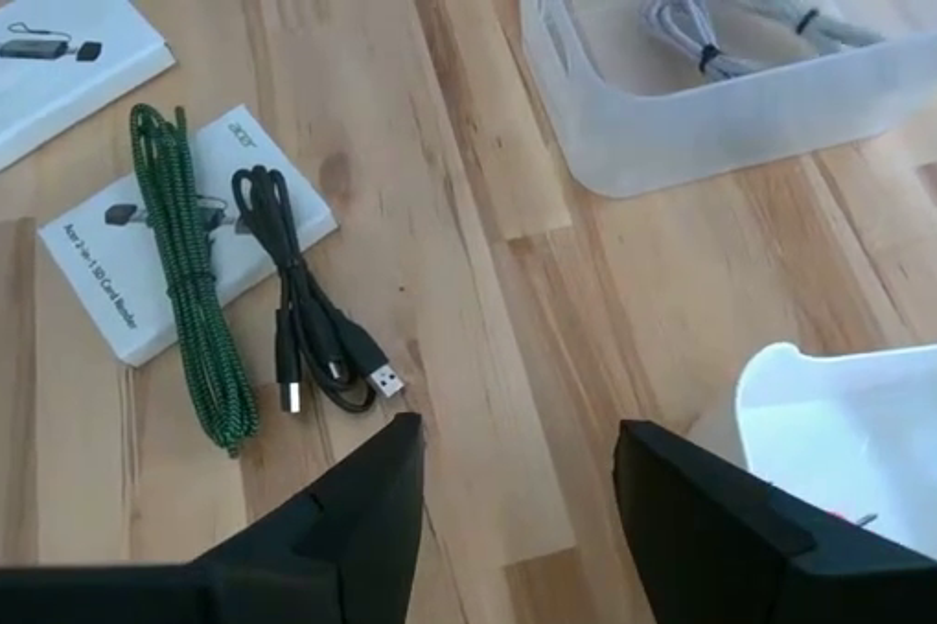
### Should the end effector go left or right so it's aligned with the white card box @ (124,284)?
left

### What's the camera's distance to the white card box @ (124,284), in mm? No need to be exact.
269

